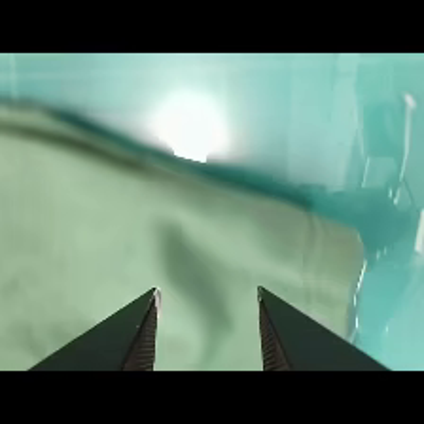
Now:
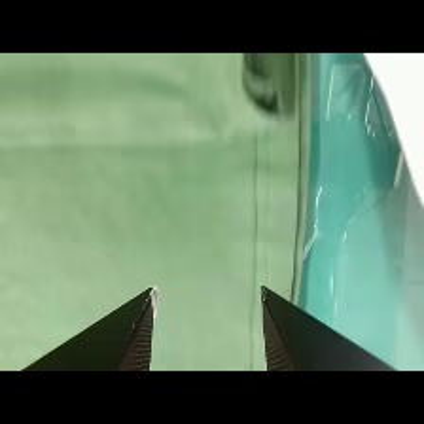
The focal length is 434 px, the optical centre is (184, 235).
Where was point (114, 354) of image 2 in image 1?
on the gripper
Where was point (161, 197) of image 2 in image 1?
hidden
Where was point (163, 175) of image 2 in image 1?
hidden
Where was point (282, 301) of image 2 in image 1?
on the gripper
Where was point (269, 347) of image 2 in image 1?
on the gripper
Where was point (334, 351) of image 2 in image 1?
on the gripper
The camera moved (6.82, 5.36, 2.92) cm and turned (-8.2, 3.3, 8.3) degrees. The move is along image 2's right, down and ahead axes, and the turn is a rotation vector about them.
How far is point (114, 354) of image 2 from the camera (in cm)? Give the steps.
Match in image 1: it moves with the camera, so can't triangulate
Estimated depth ≈ 11.8 cm
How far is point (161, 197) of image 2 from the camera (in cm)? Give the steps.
Match in image 1: hidden, so can't triangulate
Estimated depth ≈ 26.4 cm
